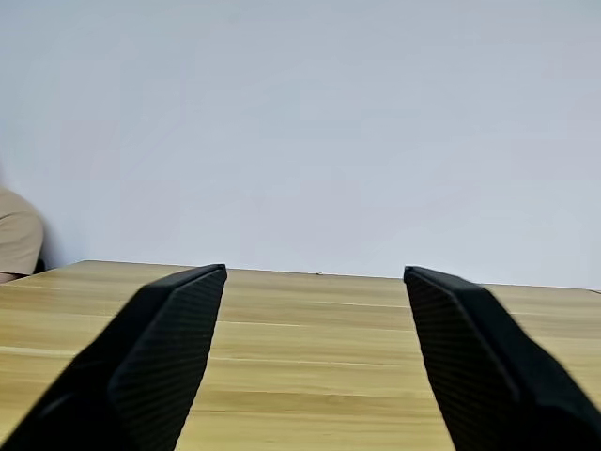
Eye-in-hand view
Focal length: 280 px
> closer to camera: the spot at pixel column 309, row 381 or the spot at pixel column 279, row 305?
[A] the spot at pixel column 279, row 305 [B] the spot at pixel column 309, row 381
B
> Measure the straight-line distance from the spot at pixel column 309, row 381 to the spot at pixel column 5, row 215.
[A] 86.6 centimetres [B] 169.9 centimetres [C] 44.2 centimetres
A
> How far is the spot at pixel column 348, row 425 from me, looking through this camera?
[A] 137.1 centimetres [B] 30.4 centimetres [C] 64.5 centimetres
B
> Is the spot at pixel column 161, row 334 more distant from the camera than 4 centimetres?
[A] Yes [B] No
A
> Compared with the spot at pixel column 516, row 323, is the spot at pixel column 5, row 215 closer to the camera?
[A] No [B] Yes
A
